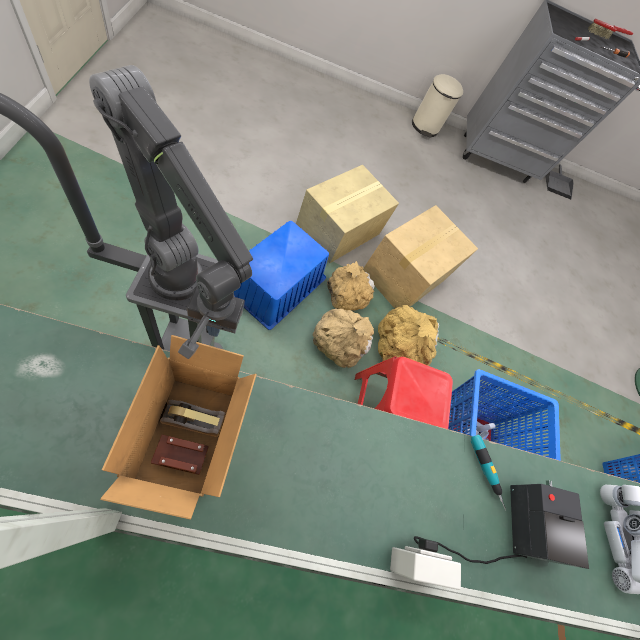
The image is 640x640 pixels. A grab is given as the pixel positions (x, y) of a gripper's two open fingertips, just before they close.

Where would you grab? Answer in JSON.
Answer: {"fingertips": [[430, 587], [431, 546]]}

